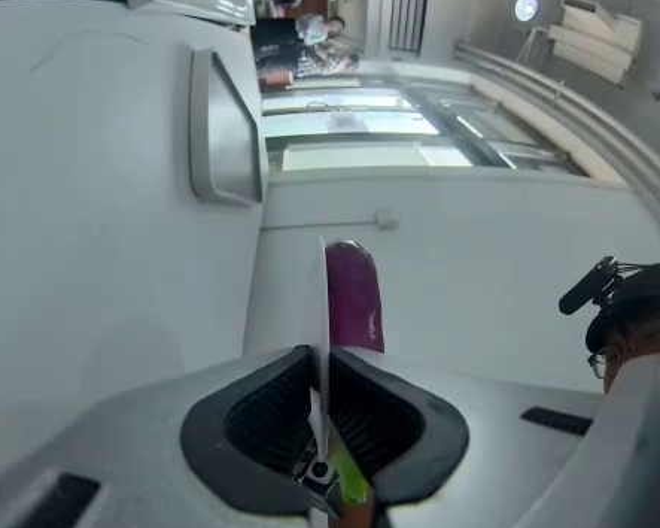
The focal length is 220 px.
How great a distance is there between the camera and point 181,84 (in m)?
0.219

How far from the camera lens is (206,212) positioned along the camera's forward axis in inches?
13.51

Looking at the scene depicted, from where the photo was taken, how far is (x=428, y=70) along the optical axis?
131.81 inches

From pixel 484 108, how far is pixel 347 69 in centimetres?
276.9

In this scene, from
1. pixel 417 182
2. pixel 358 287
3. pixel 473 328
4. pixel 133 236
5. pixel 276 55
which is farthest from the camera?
pixel 276 55

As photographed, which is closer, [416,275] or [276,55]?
[416,275]

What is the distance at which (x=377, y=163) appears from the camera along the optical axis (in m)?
1.737

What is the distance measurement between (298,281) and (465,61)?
612.9 cm

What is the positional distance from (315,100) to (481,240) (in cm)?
254.2

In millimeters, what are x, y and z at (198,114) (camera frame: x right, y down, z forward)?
(-191, -216, 251)

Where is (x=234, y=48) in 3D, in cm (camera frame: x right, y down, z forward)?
(-26.1, -60.2, 42.6)

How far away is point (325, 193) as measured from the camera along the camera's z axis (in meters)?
1.010

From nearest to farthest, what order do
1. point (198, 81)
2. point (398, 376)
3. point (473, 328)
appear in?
point (398, 376)
point (198, 81)
point (473, 328)

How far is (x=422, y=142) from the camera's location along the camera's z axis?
76.92 inches

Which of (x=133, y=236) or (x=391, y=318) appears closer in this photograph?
(x=133, y=236)

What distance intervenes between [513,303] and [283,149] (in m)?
1.912

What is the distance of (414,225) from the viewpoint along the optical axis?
0.964 m

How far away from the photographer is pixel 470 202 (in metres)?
1.068

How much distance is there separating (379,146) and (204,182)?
1.967 m

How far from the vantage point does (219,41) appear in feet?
1.063

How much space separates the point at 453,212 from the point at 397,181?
1.059 ft

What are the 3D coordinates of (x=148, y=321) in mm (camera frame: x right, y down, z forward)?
(-189, 67, 195)

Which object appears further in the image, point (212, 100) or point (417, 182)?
point (417, 182)
